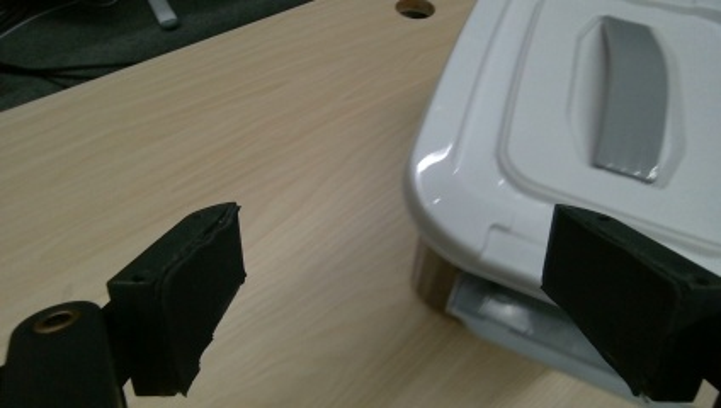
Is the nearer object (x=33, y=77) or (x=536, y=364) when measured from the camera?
(x=536, y=364)

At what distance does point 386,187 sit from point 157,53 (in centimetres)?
145.8

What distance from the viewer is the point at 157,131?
1.100 ft

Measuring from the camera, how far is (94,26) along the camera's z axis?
147.3 centimetres

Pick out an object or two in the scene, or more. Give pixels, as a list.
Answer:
- side latch [510, 310]
- white lid [545, 145]

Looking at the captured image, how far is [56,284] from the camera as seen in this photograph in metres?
0.25

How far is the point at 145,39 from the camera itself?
143.9 centimetres

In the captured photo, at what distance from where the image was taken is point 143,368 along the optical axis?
0.213 ft

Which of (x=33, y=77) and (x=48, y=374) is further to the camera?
(x=33, y=77)

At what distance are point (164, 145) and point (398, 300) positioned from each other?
0.24 meters

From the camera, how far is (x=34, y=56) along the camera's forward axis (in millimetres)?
1360

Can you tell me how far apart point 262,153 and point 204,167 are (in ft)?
0.16

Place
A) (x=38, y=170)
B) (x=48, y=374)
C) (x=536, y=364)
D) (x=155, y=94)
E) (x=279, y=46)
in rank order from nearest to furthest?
(x=48, y=374) → (x=536, y=364) → (x=38, y=170) → (x=155, y=94) → (x=279, y=46)

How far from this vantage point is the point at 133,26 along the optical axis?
1.48 m

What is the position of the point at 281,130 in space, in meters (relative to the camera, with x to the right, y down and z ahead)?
(-0.073, -0.069, 0.341)

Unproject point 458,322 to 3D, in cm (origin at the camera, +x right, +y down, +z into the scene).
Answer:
(6.6, 8.0, 25.0)

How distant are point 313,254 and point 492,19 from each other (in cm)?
19.5

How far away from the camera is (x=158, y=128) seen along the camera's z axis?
0.34 meters
